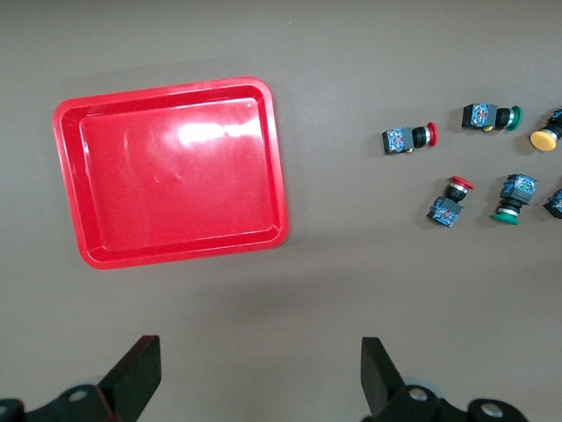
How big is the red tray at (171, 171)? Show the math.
True size ≈ 33.0 cm
Opposite edges: (66, 187), (280, 160)
Size in the image = sqrt((280 - 66)^2 + (187 - 160)^2) = 216 px
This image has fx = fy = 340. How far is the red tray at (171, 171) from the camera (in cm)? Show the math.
Distance = focal length * true size / size in the image = 340 * 33.0 / 216 = 51.9 cm
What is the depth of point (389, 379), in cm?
11.5
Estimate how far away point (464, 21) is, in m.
0.526
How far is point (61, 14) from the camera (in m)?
0.508
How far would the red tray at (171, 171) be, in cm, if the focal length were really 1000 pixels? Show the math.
Distance = focal length * true size / size in the image = 1000 * 33.0 / 216 = 152.8 cm
